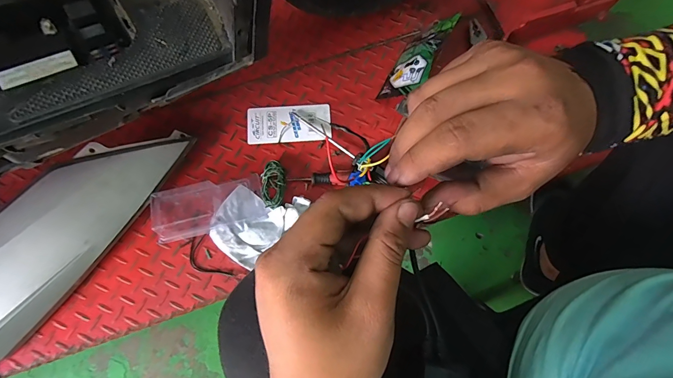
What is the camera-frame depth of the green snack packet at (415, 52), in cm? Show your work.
Opposite edges: (461, 14), (377, 99)
Real size across the view ≈ 20.7 cm
Apparent size = √((461 − 377)² + (99 − 14)²) = 120 px
Focal length ≈ 340 px
Distance from the camera = focal length × real size ÷ apparent size = 340 × 20.7 ÷ 120 = 58.6 cm
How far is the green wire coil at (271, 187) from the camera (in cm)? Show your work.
Opposite edges: (272, 160), (274, 208)
Real size across the view ≈ 8.0 cm
Apparent size = √((274 − 272)² + (208 − 160)²) = 48 px
Distance from the camera = focal length × real size ÷ apparent size = 340 × 8.0 ÷ 48 = 56.7 cm
